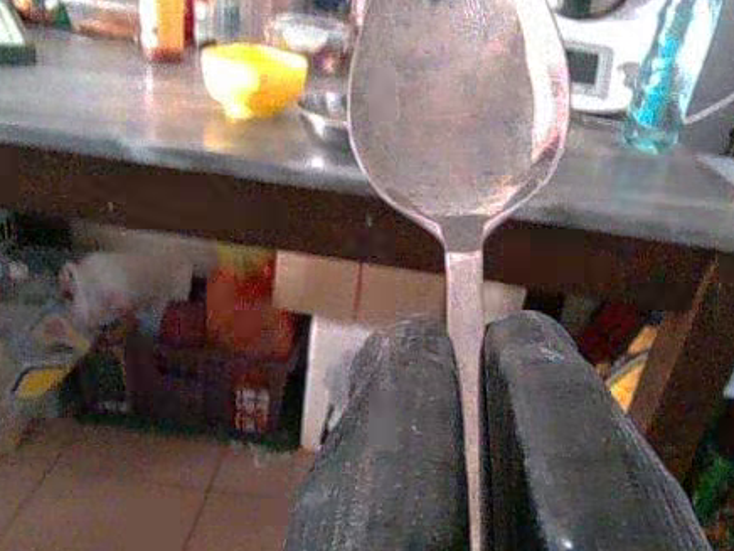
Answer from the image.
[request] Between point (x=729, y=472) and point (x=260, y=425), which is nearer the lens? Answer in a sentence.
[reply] It looks like point (x=729, y=472) is nearer.
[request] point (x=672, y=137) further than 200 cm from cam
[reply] No.
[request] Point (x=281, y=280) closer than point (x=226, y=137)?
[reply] No.
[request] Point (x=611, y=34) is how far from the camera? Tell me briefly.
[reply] Somewhere near 93.5 cm.
